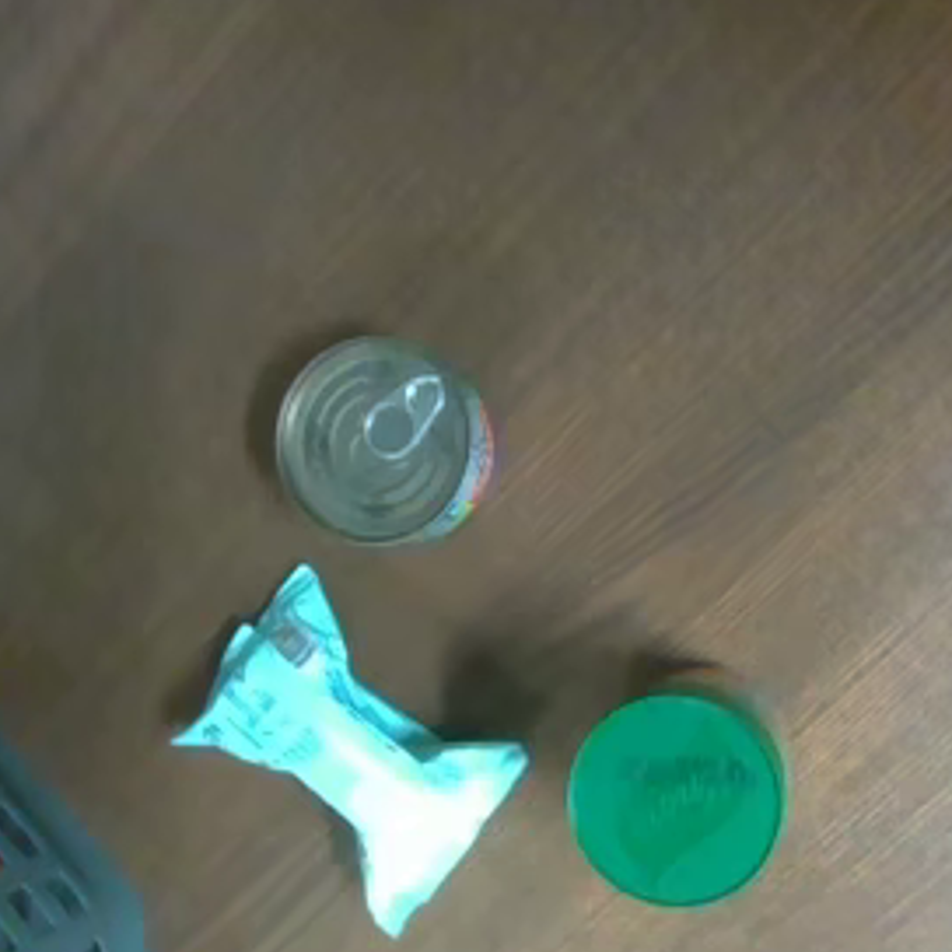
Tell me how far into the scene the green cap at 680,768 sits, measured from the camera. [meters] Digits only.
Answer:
0.346
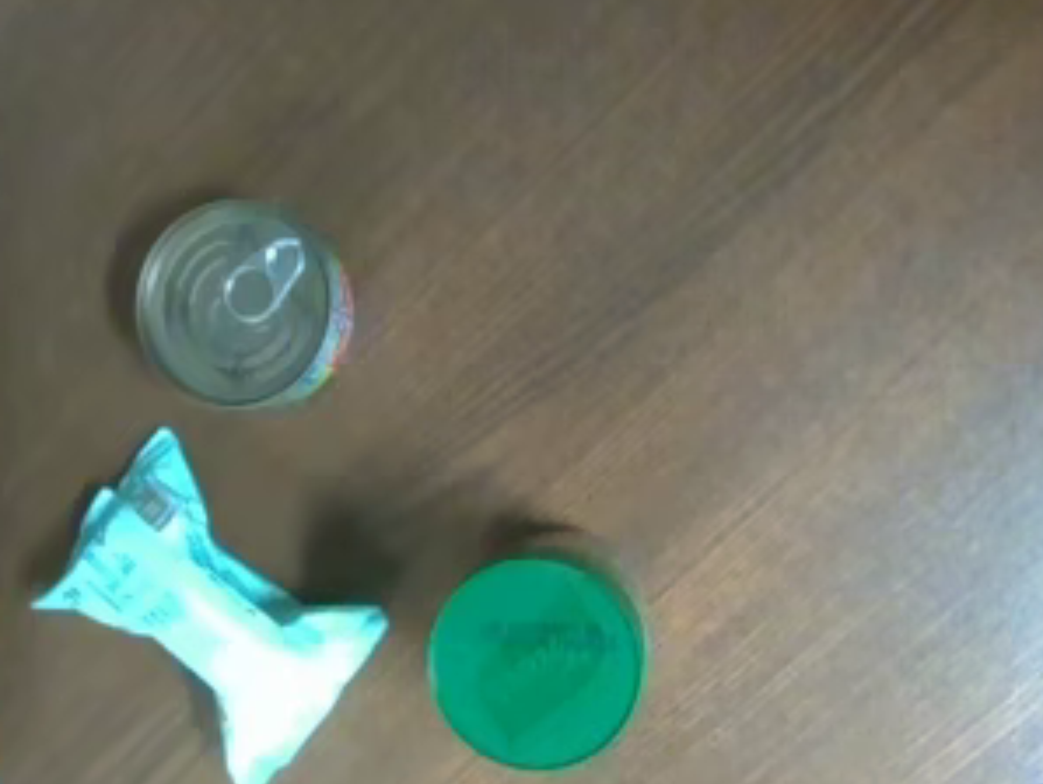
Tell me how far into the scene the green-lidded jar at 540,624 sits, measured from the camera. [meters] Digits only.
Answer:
0.346
